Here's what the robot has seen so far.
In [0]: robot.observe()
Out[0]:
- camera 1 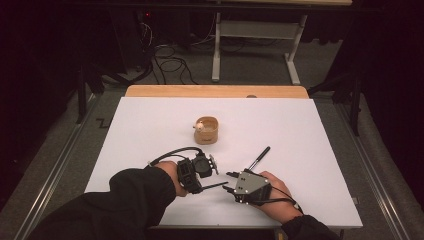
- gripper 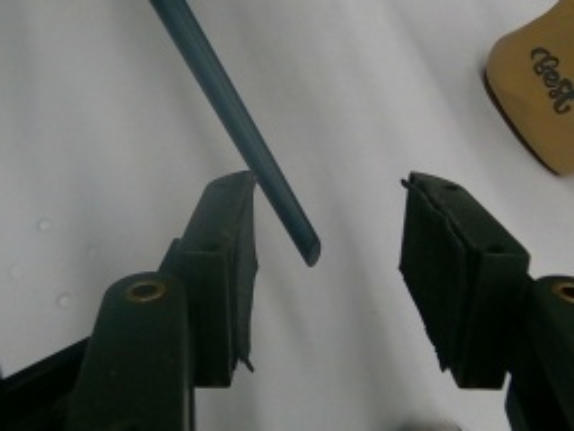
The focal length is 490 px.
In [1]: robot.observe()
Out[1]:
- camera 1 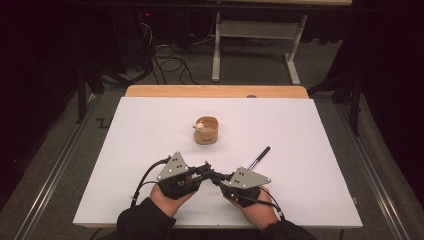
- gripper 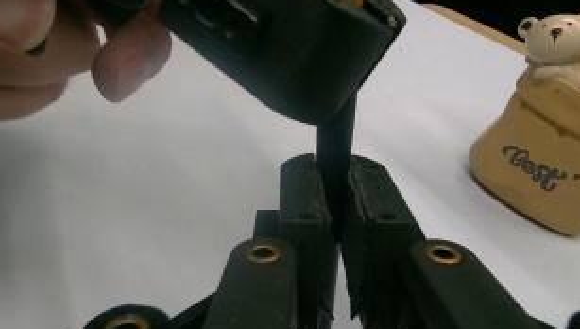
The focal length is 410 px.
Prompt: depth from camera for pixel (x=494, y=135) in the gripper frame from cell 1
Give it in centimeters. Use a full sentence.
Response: The distance from the camera to pixel (x=494, y=135) in the gripper frame from cell 1 is 23.2 centimeters.

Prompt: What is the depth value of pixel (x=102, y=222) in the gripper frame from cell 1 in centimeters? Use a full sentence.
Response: The depth of pixel (x=102, y=222) in the gripper frame from cell 1 is 19.9 centimeters.

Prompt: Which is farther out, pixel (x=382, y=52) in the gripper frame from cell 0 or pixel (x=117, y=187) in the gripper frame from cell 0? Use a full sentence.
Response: Between pixel (x=382, y=52) in the gripper frame from cell 0 and pixel (x=117, y=187) in the gripper frame from cell 0, the greater distance from the camera belongs to pixel (x=382, y=52) in the gripper frame from cell 0.

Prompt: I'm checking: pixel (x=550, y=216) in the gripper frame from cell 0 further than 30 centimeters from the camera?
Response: nope

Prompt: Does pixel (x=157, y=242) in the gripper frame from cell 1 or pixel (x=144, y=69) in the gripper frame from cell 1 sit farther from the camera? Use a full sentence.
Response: Comparing how far pixel (x=157, y=242) in the gripper frame from cell 1 and pixel (x=144, y=69) in the gripper frame from cell 1 are from the camera, the farther is pixel (x=157, y=242) in the gripper frame from cell 1.

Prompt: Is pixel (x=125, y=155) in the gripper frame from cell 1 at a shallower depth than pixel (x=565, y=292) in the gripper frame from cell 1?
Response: nope

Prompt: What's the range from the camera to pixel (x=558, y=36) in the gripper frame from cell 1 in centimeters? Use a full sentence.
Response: From where the picture was taken, pixel (x=558, y=36) in the gripper frame from cell 1 is about 18.9 centimeters away.

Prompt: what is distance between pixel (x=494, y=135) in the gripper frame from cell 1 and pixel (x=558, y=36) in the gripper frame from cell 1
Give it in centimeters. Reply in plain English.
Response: Straight-line distance, pixel (x=494, y=135) in the gripper frame from cell 1 to pixel (x=558, y=36) in the gripper frame from cell 1: 6.1 centimeters.

